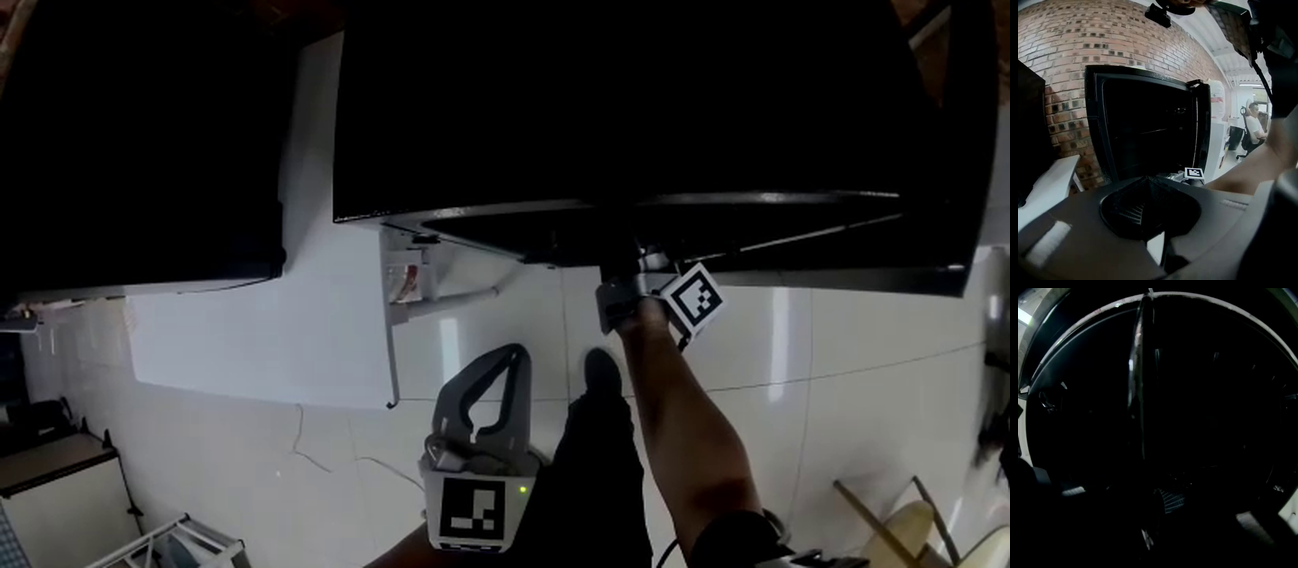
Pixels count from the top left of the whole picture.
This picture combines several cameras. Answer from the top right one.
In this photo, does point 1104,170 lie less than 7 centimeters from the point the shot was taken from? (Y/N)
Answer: N
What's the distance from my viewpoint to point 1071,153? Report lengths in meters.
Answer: Point 1071,153 sits about 0.345 meters away.
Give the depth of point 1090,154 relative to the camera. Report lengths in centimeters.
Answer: I'd estimate 42.8 centimeters.
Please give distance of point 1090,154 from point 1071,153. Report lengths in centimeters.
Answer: Just about 12.5 centimeters.
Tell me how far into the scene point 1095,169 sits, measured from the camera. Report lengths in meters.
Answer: Estimated at 0.462 meters.
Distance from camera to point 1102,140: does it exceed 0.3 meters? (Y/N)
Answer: N
